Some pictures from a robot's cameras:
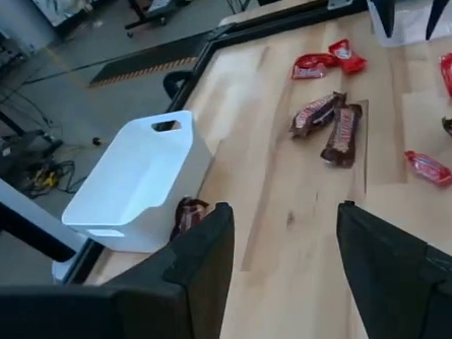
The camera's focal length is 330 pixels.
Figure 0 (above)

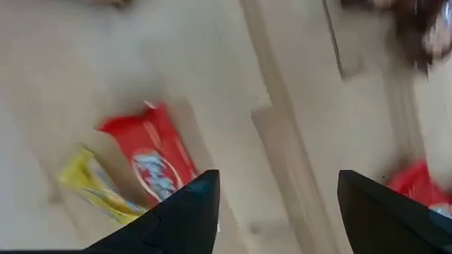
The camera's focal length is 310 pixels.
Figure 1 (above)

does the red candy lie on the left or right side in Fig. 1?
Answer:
left
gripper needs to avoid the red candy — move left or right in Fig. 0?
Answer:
left
